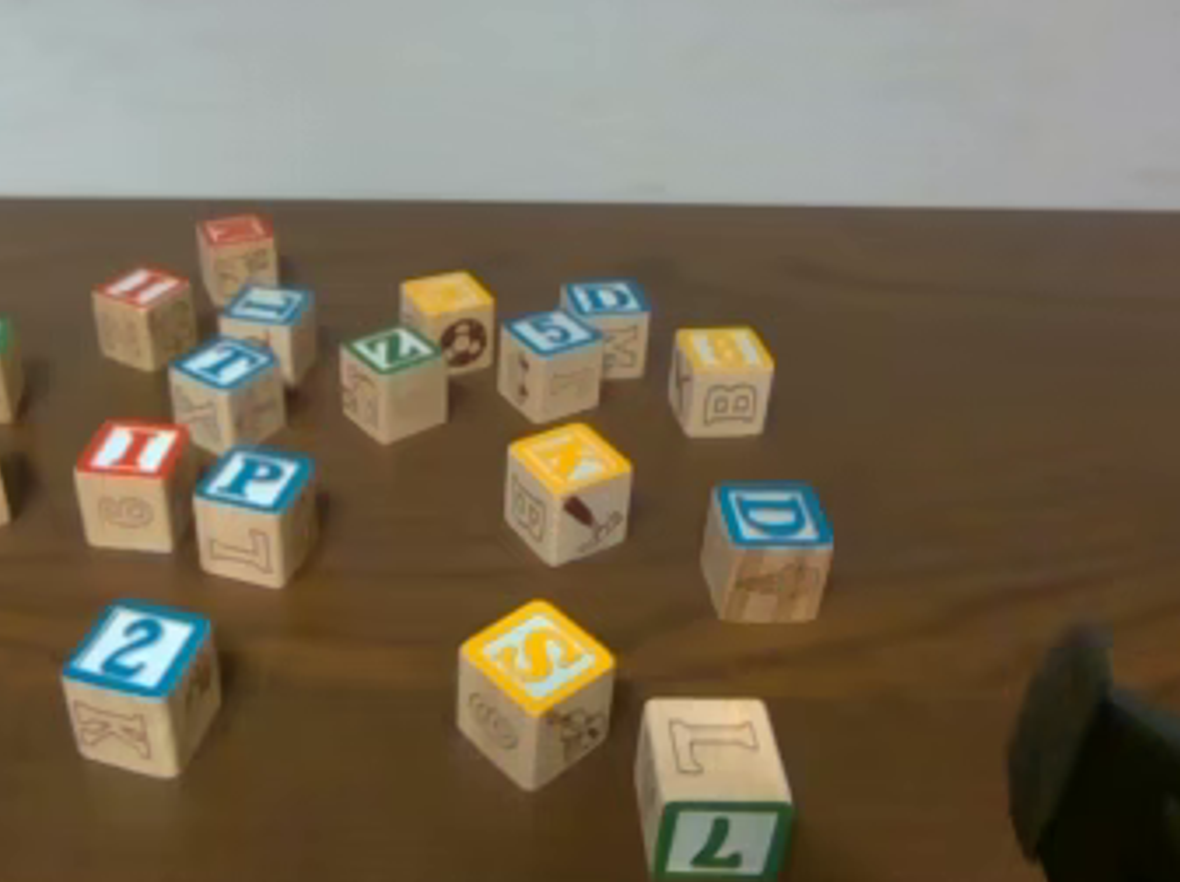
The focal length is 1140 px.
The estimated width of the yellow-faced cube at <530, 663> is 4.0 centimeters.
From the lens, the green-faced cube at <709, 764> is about 25.9 centimeters away.
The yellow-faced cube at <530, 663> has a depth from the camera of 28.2 centimeters.
